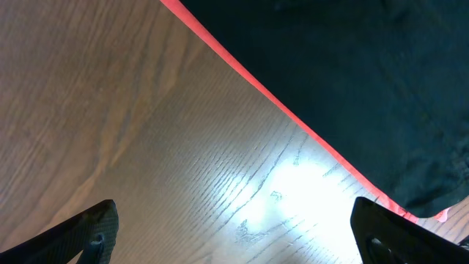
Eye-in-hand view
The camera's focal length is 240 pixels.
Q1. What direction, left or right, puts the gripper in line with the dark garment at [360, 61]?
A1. right

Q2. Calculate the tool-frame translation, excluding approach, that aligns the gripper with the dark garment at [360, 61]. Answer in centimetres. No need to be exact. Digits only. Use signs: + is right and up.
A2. (14, 3)

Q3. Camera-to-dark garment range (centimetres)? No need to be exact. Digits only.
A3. 26

